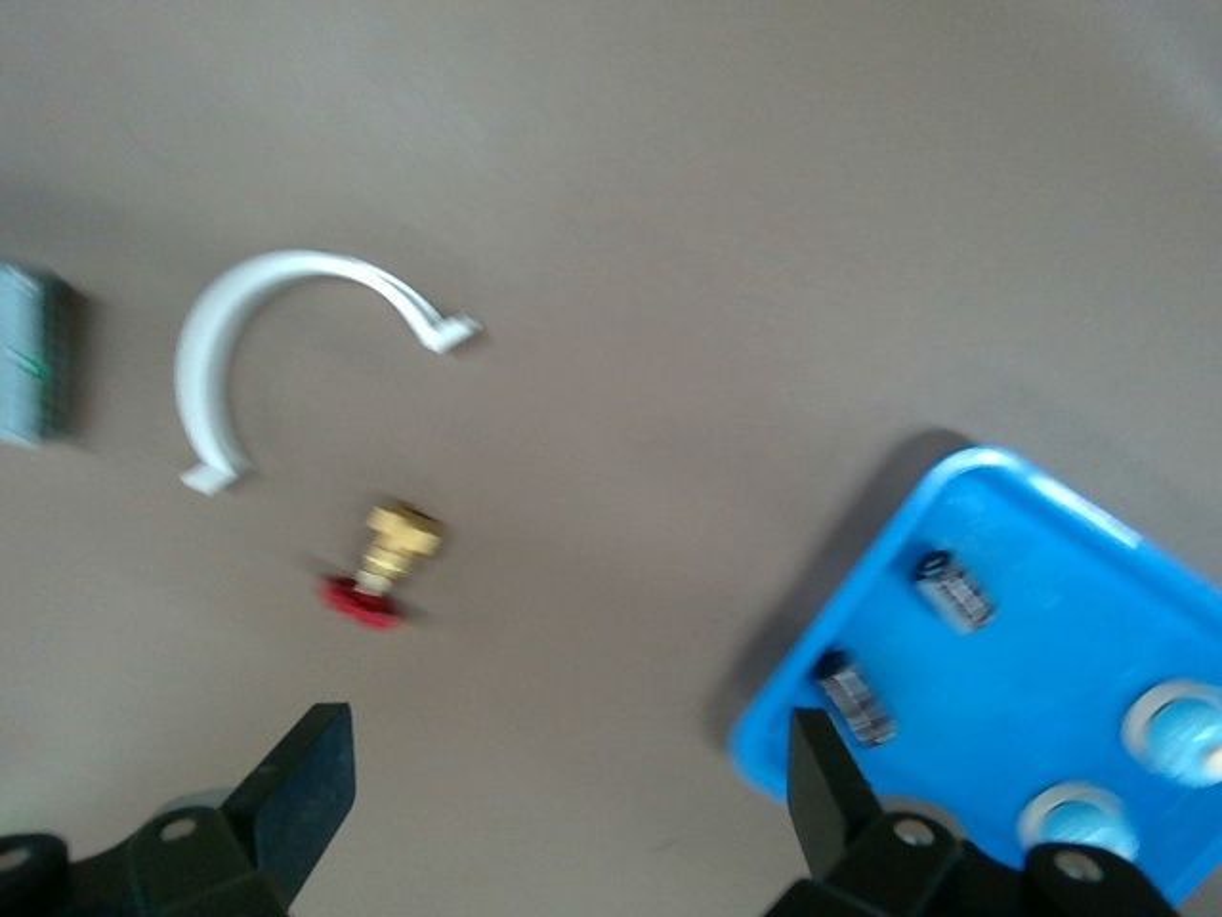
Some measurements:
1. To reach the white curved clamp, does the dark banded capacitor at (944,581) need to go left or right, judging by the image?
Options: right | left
left
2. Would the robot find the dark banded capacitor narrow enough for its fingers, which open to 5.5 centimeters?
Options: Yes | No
Yes
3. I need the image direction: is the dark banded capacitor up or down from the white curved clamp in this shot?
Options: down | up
down
